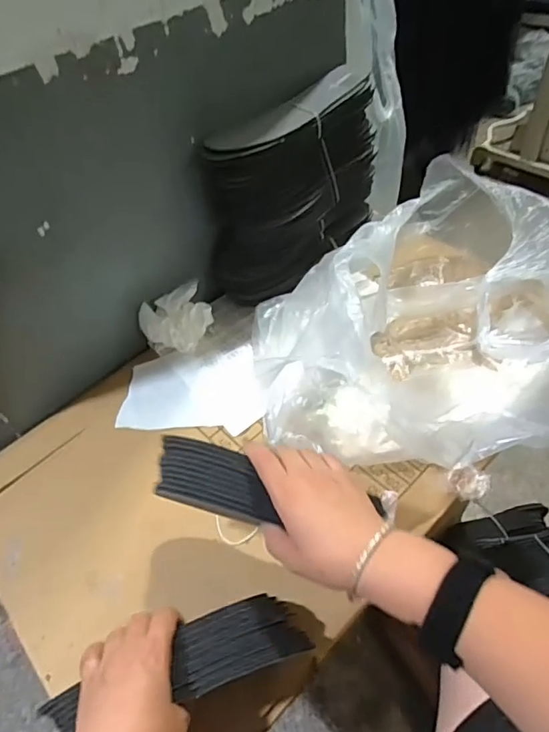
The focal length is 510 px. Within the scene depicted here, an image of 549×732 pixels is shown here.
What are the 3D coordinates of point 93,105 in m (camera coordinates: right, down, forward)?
(-0.182, -0.262, 0.515)

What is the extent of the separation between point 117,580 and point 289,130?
532 millimetres

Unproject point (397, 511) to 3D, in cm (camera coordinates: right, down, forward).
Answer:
(12.9, 15.2, 53.4)

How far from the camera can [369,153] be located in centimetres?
71.7

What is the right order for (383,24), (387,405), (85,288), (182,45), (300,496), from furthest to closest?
(383,24) > (85,288) > (182,45) > (387,405) > (300,496)

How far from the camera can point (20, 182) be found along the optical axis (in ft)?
1.665

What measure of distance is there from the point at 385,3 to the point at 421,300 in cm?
50.4

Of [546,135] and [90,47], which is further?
[546,135]

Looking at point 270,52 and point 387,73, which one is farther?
point 387,73

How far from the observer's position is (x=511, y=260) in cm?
66.0

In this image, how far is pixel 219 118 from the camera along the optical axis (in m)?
0.612

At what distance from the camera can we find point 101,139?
53.8 centimetres

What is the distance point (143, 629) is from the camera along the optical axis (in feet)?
1.321

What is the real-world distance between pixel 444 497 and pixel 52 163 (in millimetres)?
526

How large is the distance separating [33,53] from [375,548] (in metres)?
0.503

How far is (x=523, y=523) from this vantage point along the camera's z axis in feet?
3.480

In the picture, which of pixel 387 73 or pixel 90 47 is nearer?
pixel 90 47

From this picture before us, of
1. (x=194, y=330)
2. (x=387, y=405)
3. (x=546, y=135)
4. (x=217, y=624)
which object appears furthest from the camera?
(x=546, y=135)

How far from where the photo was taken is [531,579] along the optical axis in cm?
86.5

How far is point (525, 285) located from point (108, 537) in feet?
1.992

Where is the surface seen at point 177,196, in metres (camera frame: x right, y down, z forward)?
(-0.120, -0.210, 0.634)

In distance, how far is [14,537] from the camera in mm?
559
